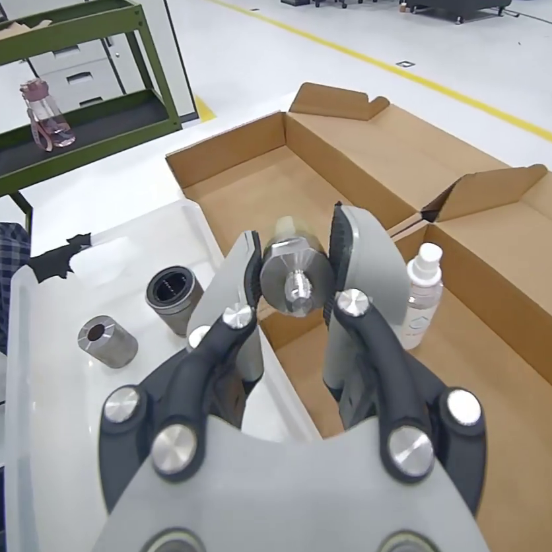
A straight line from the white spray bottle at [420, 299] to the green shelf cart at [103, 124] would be 1.242 m long.
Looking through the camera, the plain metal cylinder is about 0.303 m away.
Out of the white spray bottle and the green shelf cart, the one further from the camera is the green shelf cart.
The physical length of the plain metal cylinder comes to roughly 0.060 m.
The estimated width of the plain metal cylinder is 0.037 m.
